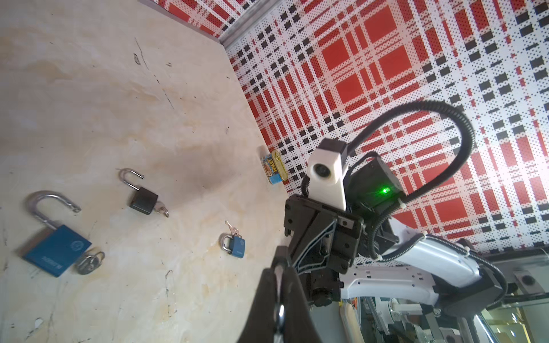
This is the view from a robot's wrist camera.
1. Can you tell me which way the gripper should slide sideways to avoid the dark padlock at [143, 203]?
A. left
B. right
B
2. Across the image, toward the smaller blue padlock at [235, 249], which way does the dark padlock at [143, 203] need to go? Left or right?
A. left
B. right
B
